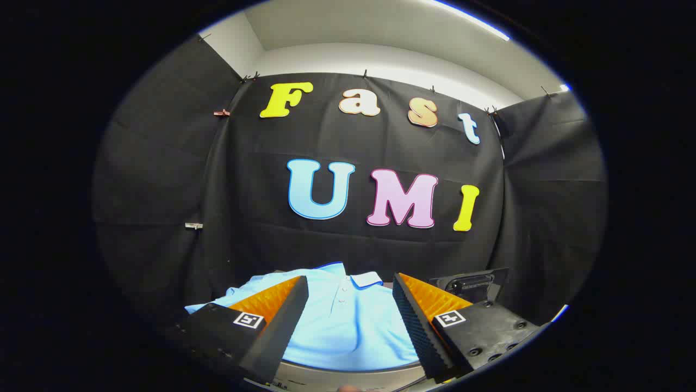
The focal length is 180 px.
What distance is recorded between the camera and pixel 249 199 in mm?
803

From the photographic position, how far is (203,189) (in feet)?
2.338

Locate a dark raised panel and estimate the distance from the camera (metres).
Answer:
[470,283], 0.399 metres

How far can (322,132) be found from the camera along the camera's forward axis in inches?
33.59

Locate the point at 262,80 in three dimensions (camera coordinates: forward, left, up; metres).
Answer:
(0.807, 0.613, 0.956)

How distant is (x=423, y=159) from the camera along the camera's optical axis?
2.991ft

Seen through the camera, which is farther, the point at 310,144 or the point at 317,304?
the point at 310,144

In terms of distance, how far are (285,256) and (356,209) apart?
45.7 cm

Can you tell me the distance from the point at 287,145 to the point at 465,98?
1.435 meters

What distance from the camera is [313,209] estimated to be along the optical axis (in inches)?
33.18

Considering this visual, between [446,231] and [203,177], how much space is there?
1.419 m

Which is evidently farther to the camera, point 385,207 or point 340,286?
point 385,207

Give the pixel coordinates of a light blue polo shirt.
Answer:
(348,320)

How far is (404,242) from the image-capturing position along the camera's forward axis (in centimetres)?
89.2

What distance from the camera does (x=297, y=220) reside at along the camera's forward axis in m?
0.835

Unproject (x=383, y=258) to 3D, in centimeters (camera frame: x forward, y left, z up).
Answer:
(88.1, -16.4, -33.3)

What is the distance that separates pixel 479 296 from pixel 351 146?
37.03 inches

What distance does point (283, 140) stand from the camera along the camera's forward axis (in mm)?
828
